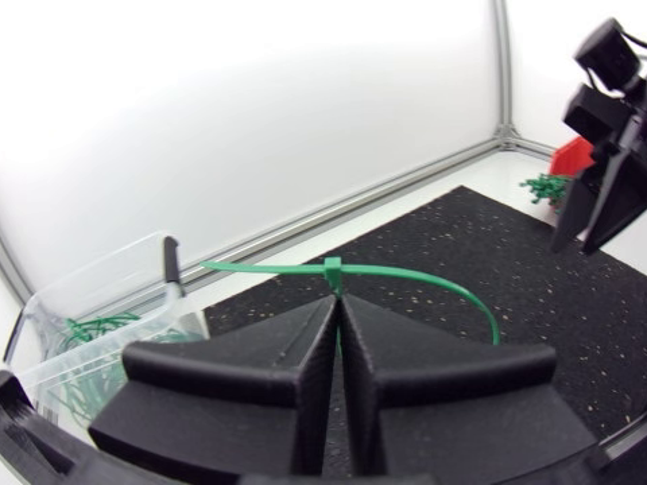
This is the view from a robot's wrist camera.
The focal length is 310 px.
**Question:** Please identify which of point <558, 267> and point <355, 42> is nearest the camera.
**Answer:** point <558, 267>

**Question:** How far back from point <324, 315> is point <84, 178> along the optical axis? Answer in millimeters.
**Answer:** around 324 millimeters

**Question:** nearer the camera? point <295, 159> or point <258, 74>
**Answer:** point <258, 74>

**Question:** Point <138, 12> is how far from the camera? Answer in millimeters.
**Answer:** around 325 millimeters

**Question:** Compute the norm of the vector from point <138, 12> to point <558, 267>. Answer in millimeters.
**Answer:** around 804 millimeters

